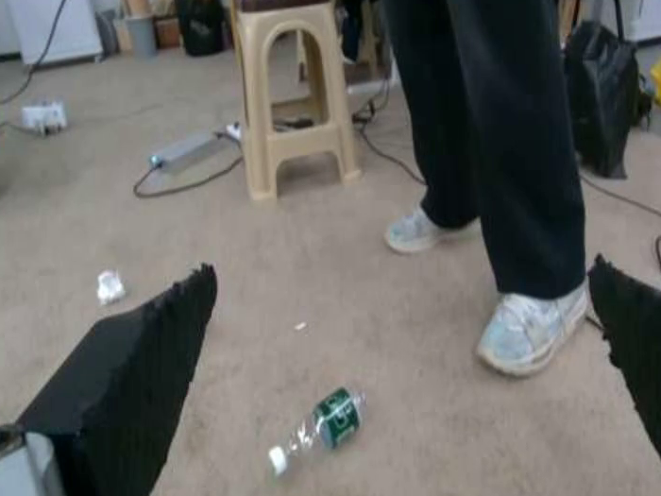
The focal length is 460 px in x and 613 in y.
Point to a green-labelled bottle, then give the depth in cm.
<319, 429>, 75 cm
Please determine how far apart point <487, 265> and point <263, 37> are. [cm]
84 cm
